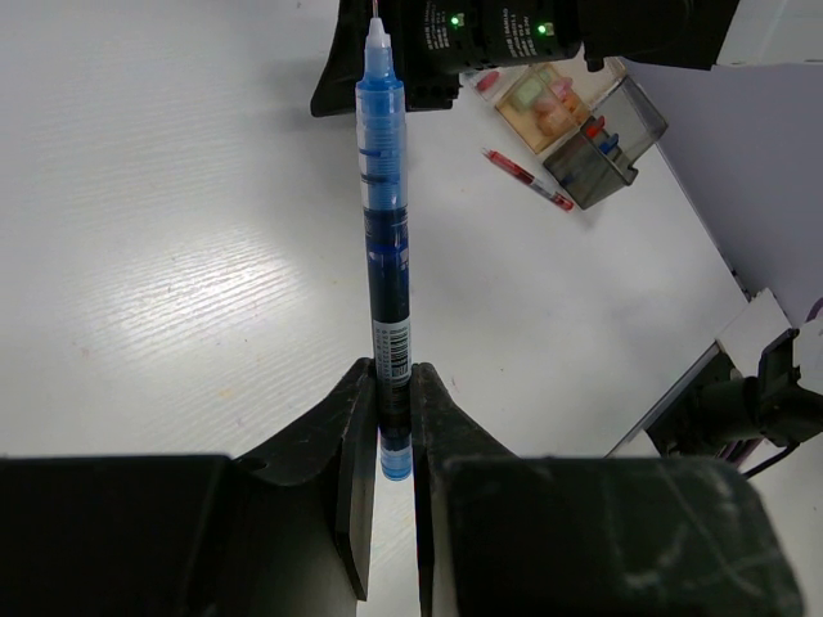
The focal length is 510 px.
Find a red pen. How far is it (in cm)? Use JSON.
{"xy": [493, 154], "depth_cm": 51.9}
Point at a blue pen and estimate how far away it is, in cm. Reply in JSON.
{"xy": [381, 97], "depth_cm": 9.3}
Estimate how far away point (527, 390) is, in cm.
44.4
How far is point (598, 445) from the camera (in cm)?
46.5
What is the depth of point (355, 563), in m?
0.09
